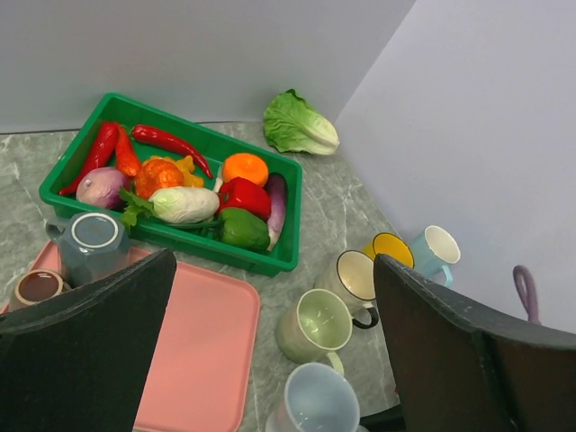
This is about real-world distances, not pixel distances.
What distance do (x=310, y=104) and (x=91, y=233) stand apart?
0.611 meters

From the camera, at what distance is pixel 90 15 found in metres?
0.475

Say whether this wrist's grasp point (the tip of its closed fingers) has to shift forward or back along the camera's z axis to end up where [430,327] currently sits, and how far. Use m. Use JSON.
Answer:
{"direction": "back", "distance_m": 0.060}

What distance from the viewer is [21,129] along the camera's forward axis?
0.556 meters

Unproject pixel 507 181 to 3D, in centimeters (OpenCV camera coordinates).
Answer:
(40.9, -6.9, 64.8)

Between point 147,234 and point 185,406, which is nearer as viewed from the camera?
point 185,406

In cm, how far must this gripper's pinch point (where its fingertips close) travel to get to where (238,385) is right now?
38.7

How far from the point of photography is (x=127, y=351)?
0.107m

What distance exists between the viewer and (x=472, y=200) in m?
0.702

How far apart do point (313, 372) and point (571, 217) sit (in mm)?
515

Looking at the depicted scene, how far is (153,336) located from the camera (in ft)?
0.419

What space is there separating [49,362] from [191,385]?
424 mm

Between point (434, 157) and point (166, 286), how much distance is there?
0.725m

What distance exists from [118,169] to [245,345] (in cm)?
31.5

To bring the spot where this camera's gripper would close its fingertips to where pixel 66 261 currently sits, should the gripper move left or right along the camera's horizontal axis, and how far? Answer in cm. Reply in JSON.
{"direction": "left", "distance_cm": 24.2}

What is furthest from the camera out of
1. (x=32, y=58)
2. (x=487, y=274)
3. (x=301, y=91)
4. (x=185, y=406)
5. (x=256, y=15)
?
(x=301, y=91)

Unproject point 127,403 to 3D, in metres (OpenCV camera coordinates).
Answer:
(-0.049, 0.057, 0.108)

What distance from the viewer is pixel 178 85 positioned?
643 mm

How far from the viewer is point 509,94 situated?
61.8 centimetres

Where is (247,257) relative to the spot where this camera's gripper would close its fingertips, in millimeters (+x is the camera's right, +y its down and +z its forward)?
(-53, 41, 377)

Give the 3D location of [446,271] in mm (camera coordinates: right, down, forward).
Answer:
(291, 97, 638)

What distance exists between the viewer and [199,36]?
578mm

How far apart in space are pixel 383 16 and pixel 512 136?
34.7 centimetres

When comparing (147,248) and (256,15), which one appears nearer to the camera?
(147,248)

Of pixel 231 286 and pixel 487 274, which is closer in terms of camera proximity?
pixel 231 286

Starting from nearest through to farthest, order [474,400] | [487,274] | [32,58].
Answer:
[474,400]
[32,58]
[487,274]

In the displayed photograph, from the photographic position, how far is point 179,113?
2.298ft
